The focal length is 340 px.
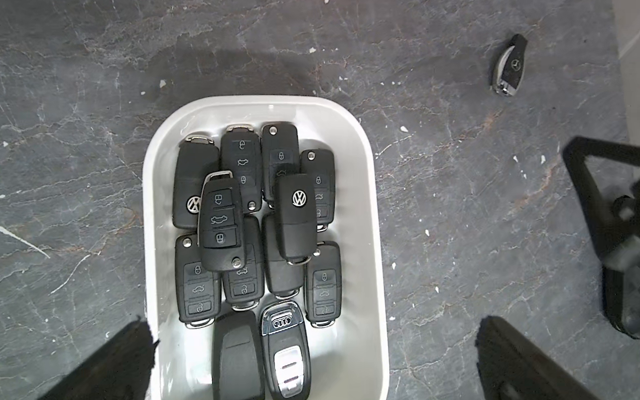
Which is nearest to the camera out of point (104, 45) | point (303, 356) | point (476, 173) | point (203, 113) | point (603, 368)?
point (203, 113)

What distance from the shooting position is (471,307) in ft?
1.280

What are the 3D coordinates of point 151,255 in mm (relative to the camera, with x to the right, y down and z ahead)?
(-103, 30, 211)

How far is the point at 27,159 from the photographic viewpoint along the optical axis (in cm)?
23.7

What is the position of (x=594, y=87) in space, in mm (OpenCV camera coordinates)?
(382, -149, 461)

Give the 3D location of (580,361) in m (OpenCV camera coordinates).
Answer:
(0.324, 0.185, 0.456)

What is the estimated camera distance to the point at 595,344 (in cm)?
46.5

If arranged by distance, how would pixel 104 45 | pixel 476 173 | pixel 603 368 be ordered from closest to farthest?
pixel 104 45
pixel 476 173
pixel 603 368

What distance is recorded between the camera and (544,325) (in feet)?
1.414

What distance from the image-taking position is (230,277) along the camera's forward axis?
0.276 meters

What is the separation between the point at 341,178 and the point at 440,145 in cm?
13.5

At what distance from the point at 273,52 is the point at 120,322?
0.241 metres

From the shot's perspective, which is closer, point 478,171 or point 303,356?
point 303,356

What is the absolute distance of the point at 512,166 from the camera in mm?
408

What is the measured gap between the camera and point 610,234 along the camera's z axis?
7.34 inches

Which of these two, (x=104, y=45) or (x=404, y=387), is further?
(x=404, y=387)

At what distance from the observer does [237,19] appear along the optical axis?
0.282 meters

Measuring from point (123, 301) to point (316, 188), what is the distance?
171 millimetres

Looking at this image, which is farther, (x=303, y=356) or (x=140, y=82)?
(x=303, y=356)

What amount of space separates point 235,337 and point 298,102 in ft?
0.584

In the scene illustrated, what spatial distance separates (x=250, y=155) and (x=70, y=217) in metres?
0.138

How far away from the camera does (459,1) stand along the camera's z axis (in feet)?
1.218

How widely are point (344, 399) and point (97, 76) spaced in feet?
1.020
